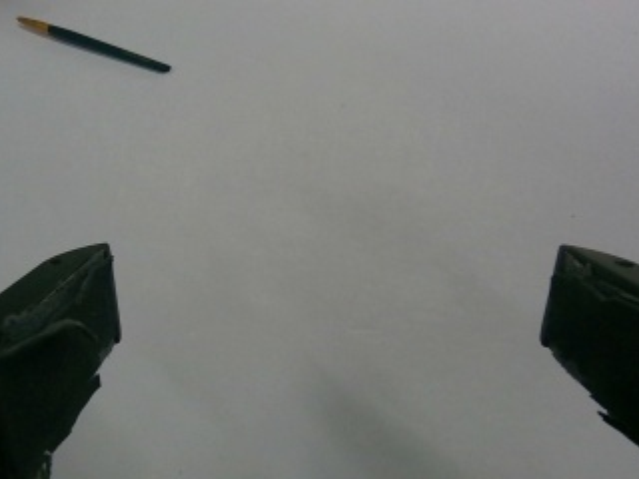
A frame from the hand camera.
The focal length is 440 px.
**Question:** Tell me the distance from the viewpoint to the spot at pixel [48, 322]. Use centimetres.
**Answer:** 6.3 cm

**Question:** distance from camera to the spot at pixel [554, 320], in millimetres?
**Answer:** 87 mm

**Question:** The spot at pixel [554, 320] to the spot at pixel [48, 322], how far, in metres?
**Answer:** 0.090 m

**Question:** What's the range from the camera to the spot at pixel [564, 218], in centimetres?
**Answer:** 20.3 cm

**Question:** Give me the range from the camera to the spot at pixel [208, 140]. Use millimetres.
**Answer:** 233 mm

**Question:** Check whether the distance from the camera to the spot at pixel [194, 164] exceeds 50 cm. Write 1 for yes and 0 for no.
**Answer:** 0

